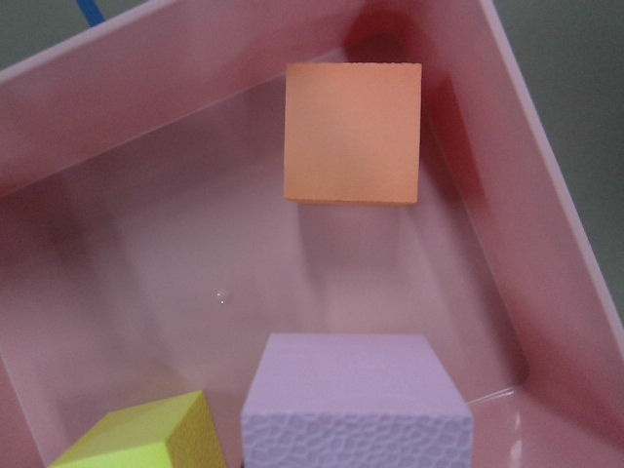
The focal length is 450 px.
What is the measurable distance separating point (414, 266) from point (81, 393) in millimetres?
222

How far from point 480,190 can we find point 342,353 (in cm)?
13.2

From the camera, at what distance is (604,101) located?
0.831ft

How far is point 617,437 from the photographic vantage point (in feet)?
0.609

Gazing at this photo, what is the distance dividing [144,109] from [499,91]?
0.181 metres

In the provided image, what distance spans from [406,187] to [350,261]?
7.6cm

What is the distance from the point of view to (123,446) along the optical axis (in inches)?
8.73

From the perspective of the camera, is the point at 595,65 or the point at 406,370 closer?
the point at 406,370

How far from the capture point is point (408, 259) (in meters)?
0.264

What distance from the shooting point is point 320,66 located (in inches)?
8.08

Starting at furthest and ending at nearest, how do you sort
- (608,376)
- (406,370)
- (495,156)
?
(495,156) > (608,376) > (406,370)

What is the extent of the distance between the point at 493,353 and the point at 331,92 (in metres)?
0.175

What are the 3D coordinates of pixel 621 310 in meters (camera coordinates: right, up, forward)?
(0.176, -0.045, 0.255)

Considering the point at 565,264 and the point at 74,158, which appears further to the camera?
the point at 74,158

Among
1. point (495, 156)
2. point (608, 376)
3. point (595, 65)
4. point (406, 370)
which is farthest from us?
point (595, 65)

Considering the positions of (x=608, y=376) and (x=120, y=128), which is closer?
(x=608, y=376)

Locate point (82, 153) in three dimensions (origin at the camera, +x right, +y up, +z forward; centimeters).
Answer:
(-13.8, 4.7, 27.0)

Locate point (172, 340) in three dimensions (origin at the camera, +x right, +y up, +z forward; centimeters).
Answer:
(-8.6, -6.7, 27.6)

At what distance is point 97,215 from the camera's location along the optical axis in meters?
0.278

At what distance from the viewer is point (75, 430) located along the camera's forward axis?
284mm

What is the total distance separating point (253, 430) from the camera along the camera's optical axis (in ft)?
0.344

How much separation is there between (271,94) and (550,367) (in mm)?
214

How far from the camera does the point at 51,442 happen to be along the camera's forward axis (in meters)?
0.286
